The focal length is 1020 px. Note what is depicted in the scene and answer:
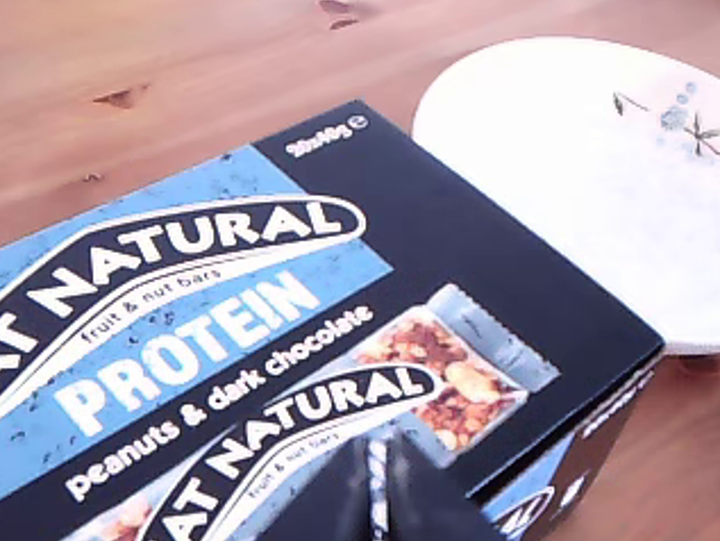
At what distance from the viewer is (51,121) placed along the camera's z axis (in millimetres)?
463

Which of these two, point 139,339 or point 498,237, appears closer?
point 139,339

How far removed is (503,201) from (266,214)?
0.172 metres

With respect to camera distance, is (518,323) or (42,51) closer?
(518,323)

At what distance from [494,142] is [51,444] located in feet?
0.956

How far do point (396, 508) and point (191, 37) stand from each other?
44.7 cm

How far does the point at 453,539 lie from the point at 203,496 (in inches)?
6.13

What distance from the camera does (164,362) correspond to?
0.893ft

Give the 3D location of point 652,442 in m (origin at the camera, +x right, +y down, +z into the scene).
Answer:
(0.112, 0.066, 0.398)

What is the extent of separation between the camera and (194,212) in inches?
12.32

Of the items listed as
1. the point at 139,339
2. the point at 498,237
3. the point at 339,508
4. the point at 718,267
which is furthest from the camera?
the point at 718,267

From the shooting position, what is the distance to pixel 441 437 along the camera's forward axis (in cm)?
27.1

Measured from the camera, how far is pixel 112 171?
0.447m

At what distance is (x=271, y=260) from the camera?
0.304 meters

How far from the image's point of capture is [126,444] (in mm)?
254

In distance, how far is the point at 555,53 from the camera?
51.1cm

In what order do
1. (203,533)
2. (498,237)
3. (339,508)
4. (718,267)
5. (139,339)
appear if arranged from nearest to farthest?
1. (339,508)
2. (203,533)
3. (139,339)
4. (498,237)
5. (718,267)

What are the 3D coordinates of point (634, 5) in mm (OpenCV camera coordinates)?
(166, -160, 621)

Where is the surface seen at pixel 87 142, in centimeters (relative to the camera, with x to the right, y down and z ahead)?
(-12.2, -5.8, 45.7)

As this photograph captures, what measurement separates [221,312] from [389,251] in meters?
0.058

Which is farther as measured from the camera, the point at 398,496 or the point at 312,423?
the point at 312,423

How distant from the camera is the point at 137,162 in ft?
1.492

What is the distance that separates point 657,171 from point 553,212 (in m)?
0.068
